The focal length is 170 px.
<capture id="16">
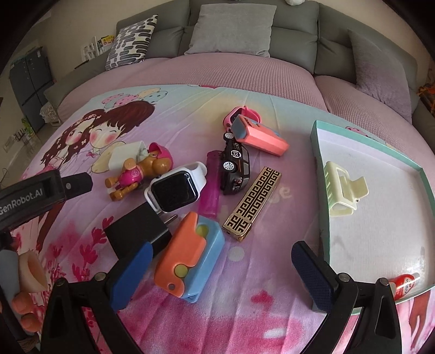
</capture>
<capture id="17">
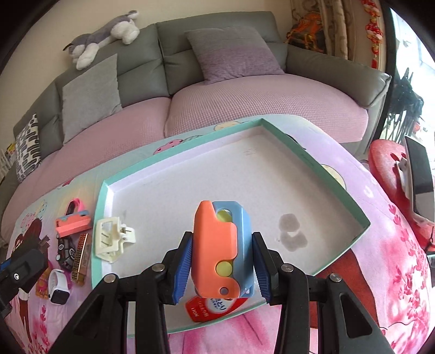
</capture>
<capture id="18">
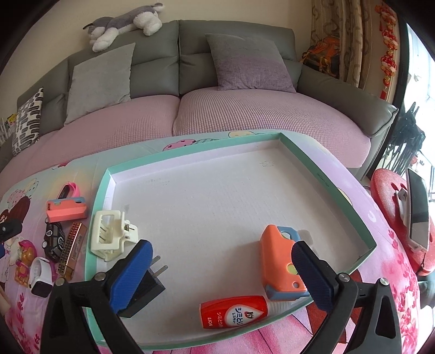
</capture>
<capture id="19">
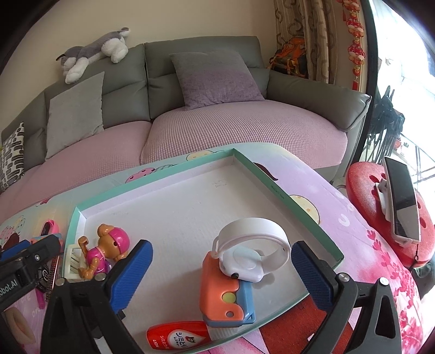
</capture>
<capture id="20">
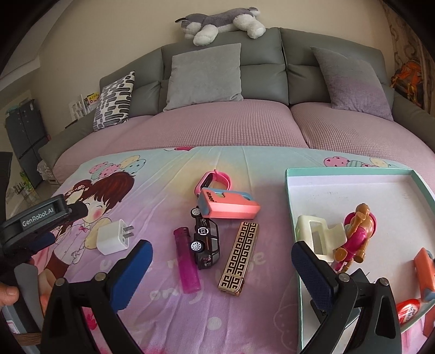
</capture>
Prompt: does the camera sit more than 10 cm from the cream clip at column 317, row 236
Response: yes

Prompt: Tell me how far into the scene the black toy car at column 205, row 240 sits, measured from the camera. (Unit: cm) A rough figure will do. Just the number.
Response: 16

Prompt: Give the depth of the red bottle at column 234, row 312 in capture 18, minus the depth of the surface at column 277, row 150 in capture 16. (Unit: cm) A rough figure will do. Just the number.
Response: -8

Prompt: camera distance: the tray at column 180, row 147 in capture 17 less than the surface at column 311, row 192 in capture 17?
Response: no

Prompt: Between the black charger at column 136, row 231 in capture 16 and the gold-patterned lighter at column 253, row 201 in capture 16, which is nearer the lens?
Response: black charger

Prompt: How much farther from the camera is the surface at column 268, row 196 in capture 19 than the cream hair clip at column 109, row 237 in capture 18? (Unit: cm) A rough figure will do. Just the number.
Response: 8

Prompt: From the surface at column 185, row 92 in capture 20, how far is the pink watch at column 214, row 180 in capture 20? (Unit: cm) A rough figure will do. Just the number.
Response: 65

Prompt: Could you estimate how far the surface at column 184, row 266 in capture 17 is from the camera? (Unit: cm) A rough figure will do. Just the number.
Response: 9

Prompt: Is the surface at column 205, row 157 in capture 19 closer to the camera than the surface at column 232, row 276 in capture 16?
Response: no

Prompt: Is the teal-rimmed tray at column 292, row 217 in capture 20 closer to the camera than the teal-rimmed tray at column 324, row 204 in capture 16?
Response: no

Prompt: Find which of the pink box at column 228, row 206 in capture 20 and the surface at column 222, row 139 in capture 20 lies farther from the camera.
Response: surface at column 222, row 139 in capture 20

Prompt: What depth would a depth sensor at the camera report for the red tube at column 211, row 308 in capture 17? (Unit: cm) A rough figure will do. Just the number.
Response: 11

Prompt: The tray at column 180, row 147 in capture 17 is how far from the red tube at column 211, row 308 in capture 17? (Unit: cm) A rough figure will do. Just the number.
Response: 22

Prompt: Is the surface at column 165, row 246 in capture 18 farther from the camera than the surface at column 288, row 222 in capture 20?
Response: no

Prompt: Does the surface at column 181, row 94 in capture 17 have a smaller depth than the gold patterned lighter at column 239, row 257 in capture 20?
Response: no

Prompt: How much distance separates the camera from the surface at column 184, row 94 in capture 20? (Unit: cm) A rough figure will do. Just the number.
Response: 70

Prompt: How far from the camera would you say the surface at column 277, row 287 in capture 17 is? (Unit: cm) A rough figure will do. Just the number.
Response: 7

